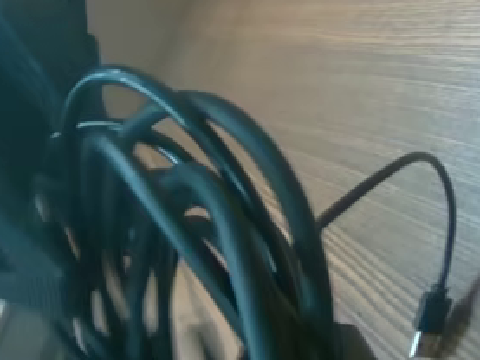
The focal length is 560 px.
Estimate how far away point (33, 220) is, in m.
0.109
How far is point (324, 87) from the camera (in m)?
0.432
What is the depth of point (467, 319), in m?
0.251
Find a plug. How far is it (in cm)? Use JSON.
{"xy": [434, 307], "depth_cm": 25.8}
